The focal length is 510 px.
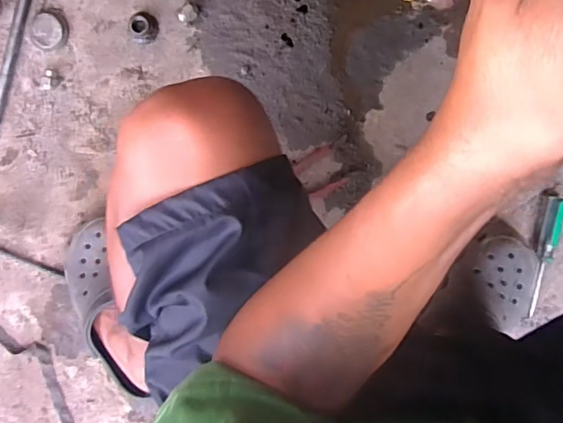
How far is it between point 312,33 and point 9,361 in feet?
2.12

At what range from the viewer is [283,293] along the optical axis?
287mm

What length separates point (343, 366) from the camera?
282 millimetres

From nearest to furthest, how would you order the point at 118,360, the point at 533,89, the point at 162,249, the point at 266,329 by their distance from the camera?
the point at 533,89
the point at 266,329
the point at 162,249
the point at 118,360

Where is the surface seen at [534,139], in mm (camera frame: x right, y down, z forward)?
(83, -24, 174)

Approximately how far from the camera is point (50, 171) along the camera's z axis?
2.346ft

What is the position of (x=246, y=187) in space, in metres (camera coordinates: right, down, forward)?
(-0.024, -0.017, 0.350)

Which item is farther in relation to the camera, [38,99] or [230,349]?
[38,99]

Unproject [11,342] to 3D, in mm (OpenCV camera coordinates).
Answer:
(-403, 196, 738)

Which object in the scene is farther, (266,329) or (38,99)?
(38,99)

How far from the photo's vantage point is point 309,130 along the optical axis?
712 mm

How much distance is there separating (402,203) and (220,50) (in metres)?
0.55

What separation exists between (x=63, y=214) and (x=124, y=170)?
40.1 cm

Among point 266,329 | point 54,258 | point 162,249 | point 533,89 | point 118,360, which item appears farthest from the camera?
point 54,258

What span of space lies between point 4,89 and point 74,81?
0.10m

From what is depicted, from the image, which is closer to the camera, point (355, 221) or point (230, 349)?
point (355, 221)

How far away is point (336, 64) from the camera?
69.6cm

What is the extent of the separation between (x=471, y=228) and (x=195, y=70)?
1.817 feet

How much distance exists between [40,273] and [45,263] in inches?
0.69

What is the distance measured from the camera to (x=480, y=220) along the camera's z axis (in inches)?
8.79

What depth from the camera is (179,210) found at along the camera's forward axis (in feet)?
1.14

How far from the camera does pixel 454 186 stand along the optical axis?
0.649ft

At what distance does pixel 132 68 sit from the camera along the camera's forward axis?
687mm
